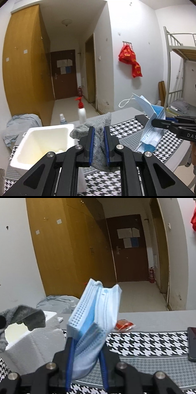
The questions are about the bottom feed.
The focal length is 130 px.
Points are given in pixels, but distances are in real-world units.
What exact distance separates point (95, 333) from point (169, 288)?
2.200 meters

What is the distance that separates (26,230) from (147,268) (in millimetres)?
3303

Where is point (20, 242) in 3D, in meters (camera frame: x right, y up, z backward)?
(-0.960, 0.721, -1.332)

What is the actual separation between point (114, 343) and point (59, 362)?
0.367m

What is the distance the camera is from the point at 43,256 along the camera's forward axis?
1.583 m

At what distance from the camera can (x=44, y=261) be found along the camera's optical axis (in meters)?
1.608

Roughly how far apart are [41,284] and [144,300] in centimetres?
195.0

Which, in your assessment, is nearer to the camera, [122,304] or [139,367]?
[139,367]

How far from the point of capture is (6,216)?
104.5 centimetres

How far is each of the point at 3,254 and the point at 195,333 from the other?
5.549 feet

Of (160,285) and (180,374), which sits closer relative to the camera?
(180,374)

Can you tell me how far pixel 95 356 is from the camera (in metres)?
0.098

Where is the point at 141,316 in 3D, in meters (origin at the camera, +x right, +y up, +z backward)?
(0.197, -0.090, -0.548)

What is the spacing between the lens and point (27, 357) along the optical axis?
0.784 feet

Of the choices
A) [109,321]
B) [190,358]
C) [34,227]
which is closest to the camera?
[109,321]

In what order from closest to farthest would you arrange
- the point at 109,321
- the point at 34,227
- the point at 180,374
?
the point at 109,321
the point at 180,374
the point at 34,227

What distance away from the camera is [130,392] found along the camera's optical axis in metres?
0.053

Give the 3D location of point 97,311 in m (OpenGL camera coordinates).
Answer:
(-0.001, -0.014, -0.119)

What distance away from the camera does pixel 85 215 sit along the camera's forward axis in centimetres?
192.0

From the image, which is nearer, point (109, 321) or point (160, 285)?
point (109, 321)

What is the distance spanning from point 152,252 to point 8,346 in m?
3.935

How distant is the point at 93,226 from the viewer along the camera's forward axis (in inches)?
88.90

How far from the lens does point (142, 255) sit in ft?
11.615
